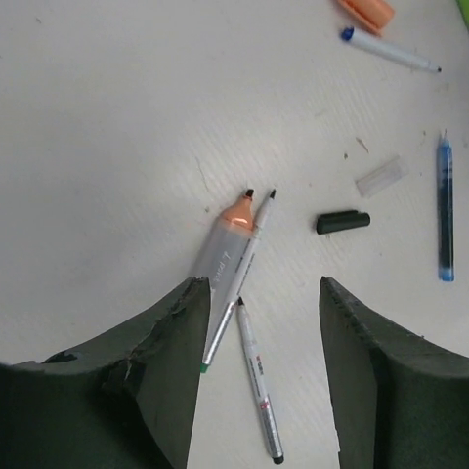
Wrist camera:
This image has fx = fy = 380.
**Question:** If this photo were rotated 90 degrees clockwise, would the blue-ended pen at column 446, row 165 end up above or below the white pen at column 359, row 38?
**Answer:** below

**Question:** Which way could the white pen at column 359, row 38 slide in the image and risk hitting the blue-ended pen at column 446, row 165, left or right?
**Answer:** right

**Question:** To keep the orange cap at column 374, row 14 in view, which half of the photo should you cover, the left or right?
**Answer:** left

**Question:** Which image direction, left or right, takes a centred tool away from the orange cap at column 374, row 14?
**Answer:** left

